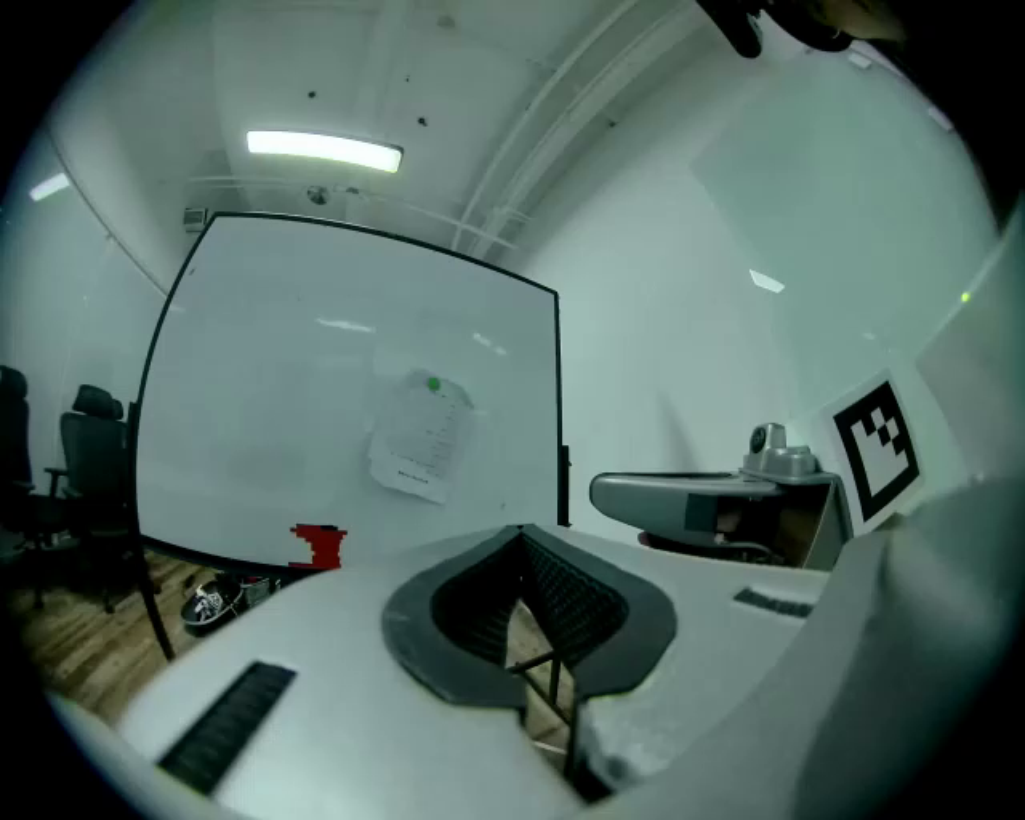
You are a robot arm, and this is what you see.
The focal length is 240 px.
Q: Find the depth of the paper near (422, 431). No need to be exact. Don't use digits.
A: fifty-seven centimetres
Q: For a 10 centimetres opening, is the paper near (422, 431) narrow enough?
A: no
